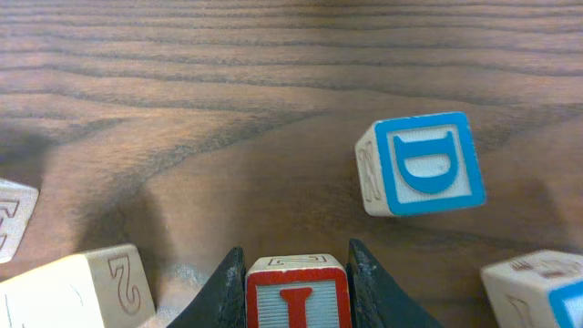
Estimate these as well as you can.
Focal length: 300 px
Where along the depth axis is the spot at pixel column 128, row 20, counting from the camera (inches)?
5.4 inches
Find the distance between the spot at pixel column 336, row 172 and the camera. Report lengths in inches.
4.8 inches
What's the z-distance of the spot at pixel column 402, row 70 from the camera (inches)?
5.2 inches
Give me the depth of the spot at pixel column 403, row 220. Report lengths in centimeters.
11.9 centimeters
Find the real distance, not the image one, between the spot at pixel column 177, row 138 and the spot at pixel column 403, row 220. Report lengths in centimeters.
10.0 centimeters
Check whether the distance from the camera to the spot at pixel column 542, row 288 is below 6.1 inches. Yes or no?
yes
